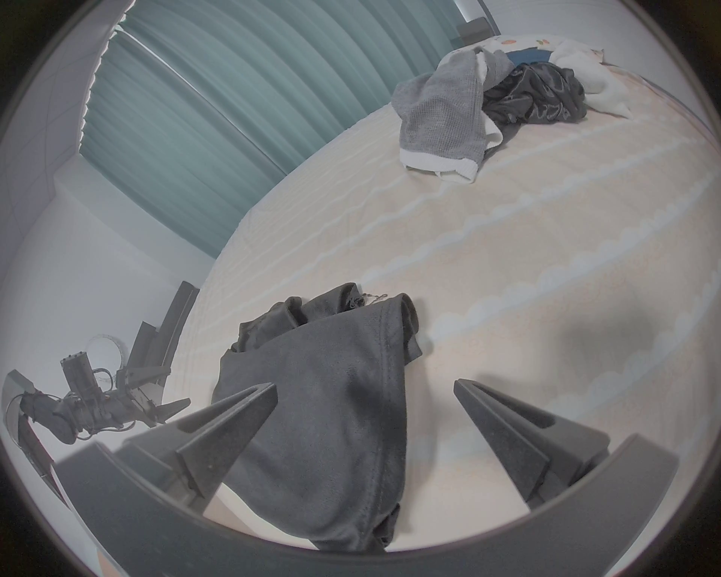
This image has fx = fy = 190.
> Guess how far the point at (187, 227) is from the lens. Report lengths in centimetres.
About 175 cm.
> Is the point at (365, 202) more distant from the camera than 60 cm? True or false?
false
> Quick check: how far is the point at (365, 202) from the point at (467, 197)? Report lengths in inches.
I'd say 6 in.
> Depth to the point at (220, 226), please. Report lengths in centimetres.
Depth: 183 cm.
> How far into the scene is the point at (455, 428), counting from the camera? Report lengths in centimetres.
I'd estimate 9 cm.
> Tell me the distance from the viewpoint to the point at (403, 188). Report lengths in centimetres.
Close to 25 cm.
